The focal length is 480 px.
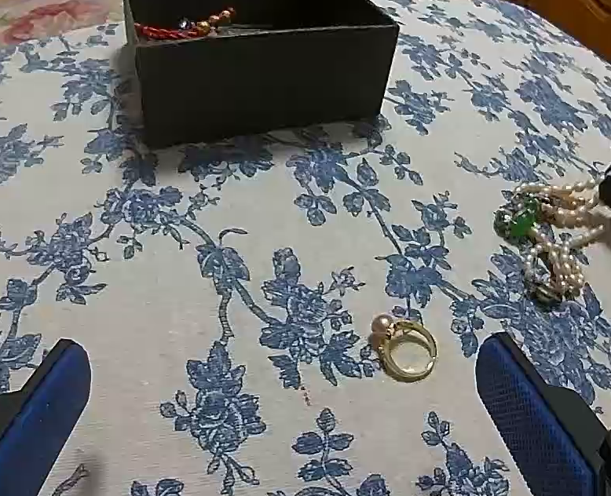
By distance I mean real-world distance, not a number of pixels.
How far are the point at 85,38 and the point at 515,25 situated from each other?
0.38m

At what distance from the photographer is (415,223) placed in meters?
0.21

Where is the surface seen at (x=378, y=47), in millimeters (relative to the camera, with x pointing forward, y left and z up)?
(221, -37, 98)

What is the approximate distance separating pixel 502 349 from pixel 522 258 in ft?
0.37

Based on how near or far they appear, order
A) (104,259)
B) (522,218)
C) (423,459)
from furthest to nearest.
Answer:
1. (522,218)
2. (104,259)
3. (423,459)

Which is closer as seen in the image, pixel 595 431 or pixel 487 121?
pixel 595 431

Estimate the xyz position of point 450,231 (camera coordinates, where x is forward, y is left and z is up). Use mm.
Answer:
(209, -65, 6)

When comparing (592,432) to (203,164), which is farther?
(203,164)

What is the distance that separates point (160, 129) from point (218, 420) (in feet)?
0.45

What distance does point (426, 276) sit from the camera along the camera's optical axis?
192 millimetres

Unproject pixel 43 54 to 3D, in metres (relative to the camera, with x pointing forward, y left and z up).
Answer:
(0.275, 0.178, 0.129)

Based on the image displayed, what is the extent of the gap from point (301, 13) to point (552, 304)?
248 millimetres

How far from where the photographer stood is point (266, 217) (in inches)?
7.97

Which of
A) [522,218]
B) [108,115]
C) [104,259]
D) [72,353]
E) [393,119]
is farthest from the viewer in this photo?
[393,119]

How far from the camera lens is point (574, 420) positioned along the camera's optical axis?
78 millimetres

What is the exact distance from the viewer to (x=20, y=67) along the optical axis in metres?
0.27

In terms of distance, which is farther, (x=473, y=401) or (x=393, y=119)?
(x=393, y=119)

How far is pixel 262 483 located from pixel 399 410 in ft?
0.17

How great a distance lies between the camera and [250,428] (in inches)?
5.65

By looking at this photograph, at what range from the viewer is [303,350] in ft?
0.54

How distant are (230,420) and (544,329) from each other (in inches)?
5.02

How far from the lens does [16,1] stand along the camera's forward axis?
959mm

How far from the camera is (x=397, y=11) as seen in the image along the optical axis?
374 mm
